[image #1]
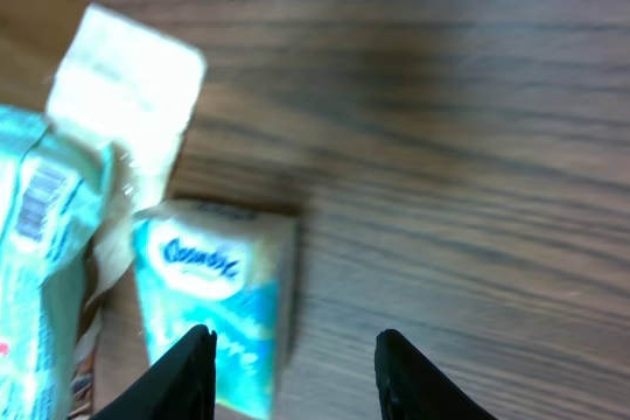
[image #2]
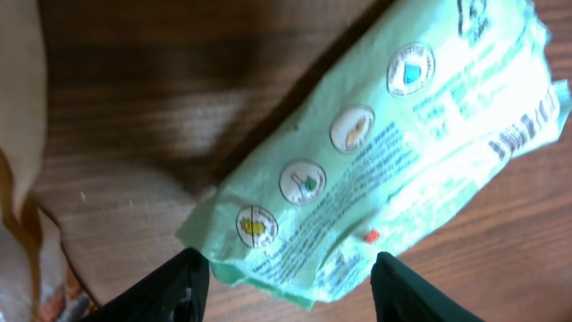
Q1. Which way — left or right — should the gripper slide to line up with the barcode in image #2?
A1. right

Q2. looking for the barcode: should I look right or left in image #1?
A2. left

